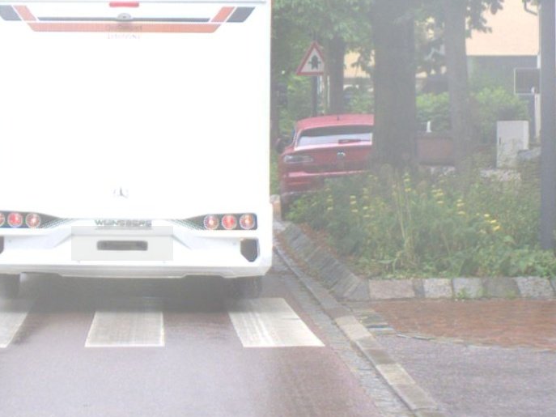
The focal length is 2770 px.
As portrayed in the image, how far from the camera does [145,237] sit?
66.4 feet

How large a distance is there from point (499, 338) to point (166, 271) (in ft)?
9.77

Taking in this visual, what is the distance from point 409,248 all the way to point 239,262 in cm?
360

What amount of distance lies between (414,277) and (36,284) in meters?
3.71

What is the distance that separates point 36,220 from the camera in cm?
2015

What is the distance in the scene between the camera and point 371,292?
22.2 meters

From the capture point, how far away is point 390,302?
22050 mm

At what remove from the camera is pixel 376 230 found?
24.4m

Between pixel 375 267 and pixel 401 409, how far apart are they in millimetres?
9700

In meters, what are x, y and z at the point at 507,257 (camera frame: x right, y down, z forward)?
(1.86, 0.40, 22.67)

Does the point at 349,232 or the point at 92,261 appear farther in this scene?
the point at 349,232

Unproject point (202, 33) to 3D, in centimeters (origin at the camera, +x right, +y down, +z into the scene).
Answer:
(-55, -127, 2028)

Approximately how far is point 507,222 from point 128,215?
400 centimetres

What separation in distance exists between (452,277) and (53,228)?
3783 mm

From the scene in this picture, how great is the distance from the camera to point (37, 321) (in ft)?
65.7

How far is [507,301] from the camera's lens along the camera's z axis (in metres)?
21.9

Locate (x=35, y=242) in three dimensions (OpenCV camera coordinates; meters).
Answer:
(-1.77, 0.25, 20.20)

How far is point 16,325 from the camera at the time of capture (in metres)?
20.1

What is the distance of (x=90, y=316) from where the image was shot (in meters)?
20.3
